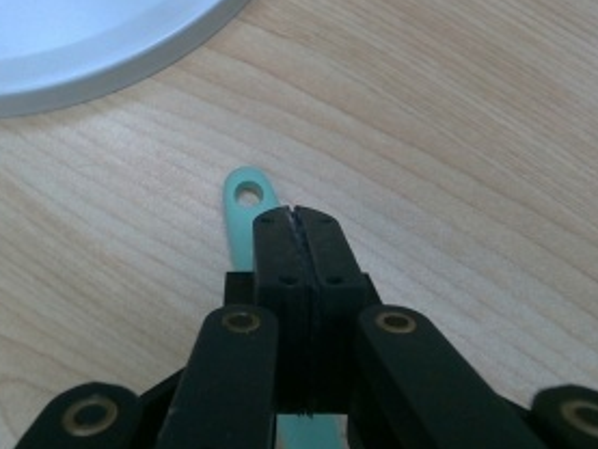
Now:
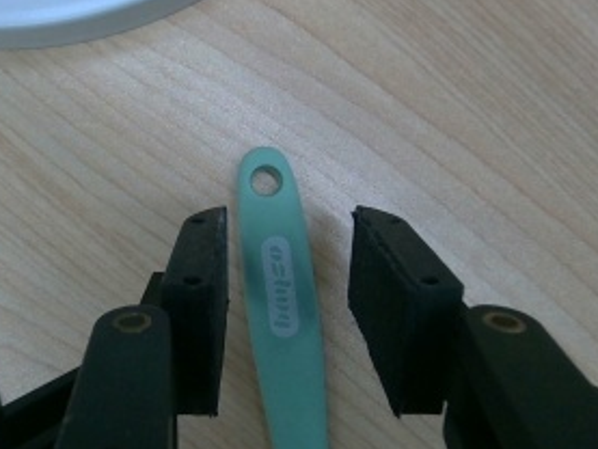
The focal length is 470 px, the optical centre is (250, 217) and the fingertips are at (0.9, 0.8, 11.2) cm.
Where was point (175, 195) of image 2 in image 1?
[170, 221]
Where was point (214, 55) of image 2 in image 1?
[194, 101]
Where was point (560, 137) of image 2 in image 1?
[505, 133]
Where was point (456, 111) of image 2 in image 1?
[409, 122]
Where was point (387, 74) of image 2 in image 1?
[343, 99]
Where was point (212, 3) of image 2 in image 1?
[189, 61]
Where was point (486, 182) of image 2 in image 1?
[448, 177]
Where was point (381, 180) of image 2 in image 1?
[351, 186]
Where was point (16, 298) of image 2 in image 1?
[27, 331]
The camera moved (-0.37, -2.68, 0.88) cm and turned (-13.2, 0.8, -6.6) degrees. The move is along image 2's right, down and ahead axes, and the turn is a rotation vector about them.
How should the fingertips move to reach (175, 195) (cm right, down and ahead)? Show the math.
In image 1: (170, 221)
Lens distortion: small
Without the rotation = (170, 221) rotated by (13.2, -0.8, 6.6) degrees = (167, 101)
Parallax in y = 101 − 195 = -94 px
Pixels from centre = 101 − 217 = -116 px
Depth = (focal length × move down − pixels from centre × move ahead) ÷ parallax = (470 × (-2.68) − (-116) × 0.88) ÷ (-94) = (-1259.6 − (-102.08)) ÷ (-94) = -1157.52 ÷ (-94) = 12.3 cm
Right of the camera = (x − centre x) × depth ÷ focal length = (175 − 250) × 12.3 ÷ 470 = -2.0 cm
Down from the camera = (y − centre y) × depth ÷ focal length = (195 − 217) × 12.3 ÷ 470 = -0.6 cm
From the fingertips = (right, down, depth) − fingertips = (-2.0, -0.6, 12.3) − (0.9, 0.8, 11.2) = (-2.9, -1.4, 1.1) cm
Between the fingers? maybe
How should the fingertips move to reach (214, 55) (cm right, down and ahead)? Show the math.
In image 1: (194, 101)
Lens distortion: small
Without the rotation = (194, 101) rotated by (13.2, -0.8, 6.6) degrees = (204, -30)
Parallax in y = -30 − 55 = -85 px
Pixels from centre = -30 − 217 = -247 px
Depth = (focal length × move down − pixels from centre × move ahead) ÷ parallax = (470 × (-2.68) − (-247) × 0.88) ÷ (-85) = (-1259.6 − (-217.36)) ÷ (-85) = -1042.24 ÷ (-85) = 12.3 cm
Right of the camera = (x − centre x) × depth ÷ focal length = (214 − 250) × 12.3 ÷ 470 = -0.9 cm
Down from the camera = (y − centre y) × depth ÷ focal length = (55 − 217) × 12.3 ÷ 470 = -4.2 cm
From the fingertips = (right, down, depth) − fingertips = (-0.9, -4.2, 12.3) − (0.9, 0.8, 11.2) = (-1.8, -5.0, 1.1) cm
Between the fingers? no
